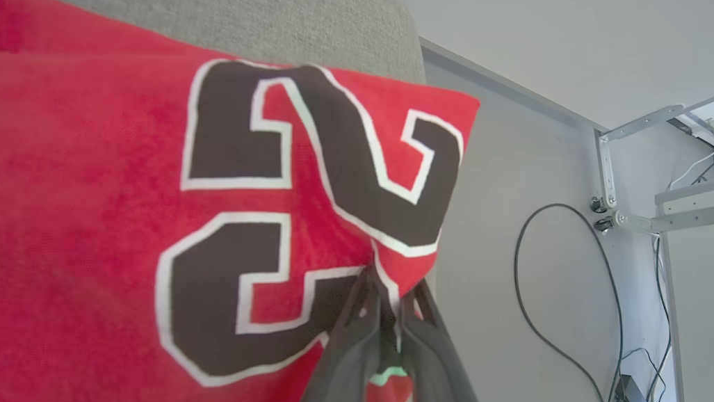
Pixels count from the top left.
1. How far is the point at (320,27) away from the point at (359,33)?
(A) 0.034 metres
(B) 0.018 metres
A
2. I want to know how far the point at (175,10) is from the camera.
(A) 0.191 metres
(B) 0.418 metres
A
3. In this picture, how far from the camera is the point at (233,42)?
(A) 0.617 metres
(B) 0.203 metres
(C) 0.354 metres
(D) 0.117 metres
B
